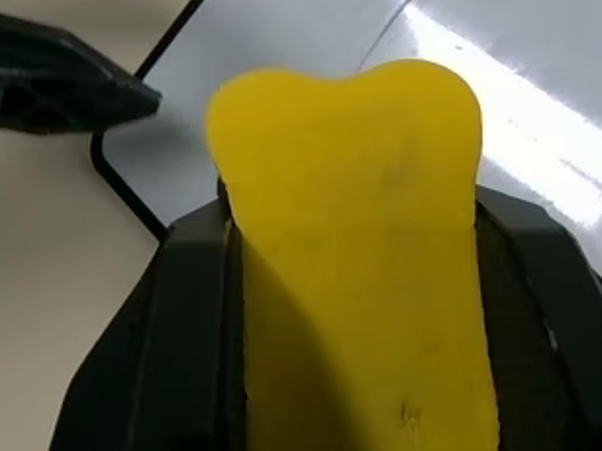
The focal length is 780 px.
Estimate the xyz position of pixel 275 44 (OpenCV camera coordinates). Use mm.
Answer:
(-8, -55, 229)

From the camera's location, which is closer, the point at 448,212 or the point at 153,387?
the point at 153,387

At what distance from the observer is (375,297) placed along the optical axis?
8.6 centimetres

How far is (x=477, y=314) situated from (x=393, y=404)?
0.01 meters

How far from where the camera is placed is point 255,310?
8.6 cm

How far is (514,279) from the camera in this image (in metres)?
0.08

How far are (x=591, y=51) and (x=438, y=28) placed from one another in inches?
1.58

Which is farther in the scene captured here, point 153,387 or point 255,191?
point 255,191

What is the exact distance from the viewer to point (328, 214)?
8.9 centimetres

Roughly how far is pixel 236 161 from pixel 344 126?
0.045 feet

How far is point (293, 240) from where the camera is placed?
0.290 feet

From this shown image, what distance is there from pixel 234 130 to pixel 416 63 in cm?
2.5

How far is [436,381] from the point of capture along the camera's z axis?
8.4 cm

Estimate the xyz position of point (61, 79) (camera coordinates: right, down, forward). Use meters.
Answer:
(-0.054, -0.033, 0.172)

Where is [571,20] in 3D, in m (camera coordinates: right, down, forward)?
(0.065, -0.049, 0.185)

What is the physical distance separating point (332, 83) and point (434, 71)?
1.3 centimetres

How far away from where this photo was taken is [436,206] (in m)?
0.09

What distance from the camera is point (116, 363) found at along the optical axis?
6.9 centimetres

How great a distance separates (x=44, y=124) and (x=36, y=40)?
0.94 inches

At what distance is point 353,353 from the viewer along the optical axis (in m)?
0.09

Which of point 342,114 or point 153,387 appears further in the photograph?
point 342,114
